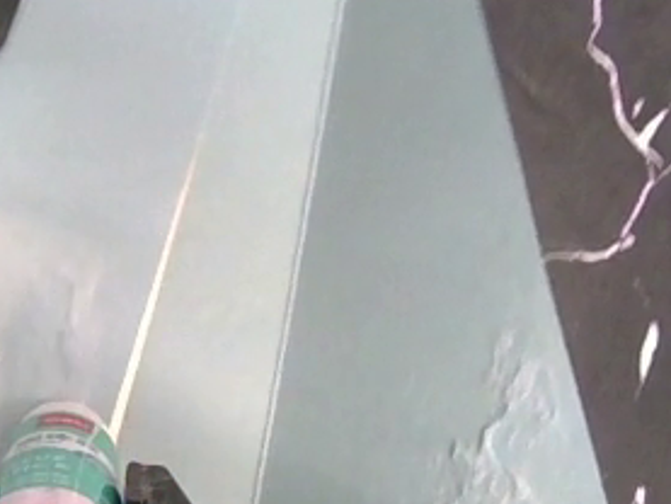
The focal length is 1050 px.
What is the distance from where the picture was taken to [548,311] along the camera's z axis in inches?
8.18

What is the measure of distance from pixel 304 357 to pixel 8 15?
3.12 inches

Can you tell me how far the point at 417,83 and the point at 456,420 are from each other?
6.3 cm

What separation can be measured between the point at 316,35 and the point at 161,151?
0.037 m

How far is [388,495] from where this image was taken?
0.631ft

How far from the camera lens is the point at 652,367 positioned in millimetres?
212

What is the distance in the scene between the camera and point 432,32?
0.211 meters

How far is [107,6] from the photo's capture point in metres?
0.194

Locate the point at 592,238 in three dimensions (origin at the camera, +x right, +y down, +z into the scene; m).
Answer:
(0.046, -0.002, 0.213)

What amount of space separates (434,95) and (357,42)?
1.8 cm

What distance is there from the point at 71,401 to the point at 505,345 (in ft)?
0.265

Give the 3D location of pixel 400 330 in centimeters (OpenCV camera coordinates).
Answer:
(1.1, 1.5, 19.9)

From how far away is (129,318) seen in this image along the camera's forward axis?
0.185m

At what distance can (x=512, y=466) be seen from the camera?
0.200 m

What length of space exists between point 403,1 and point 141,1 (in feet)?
0.162

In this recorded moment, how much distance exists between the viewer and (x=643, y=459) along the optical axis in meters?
0.208

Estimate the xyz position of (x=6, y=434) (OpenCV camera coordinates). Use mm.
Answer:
(-57, 32, 175)

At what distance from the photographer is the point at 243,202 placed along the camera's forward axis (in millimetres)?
194
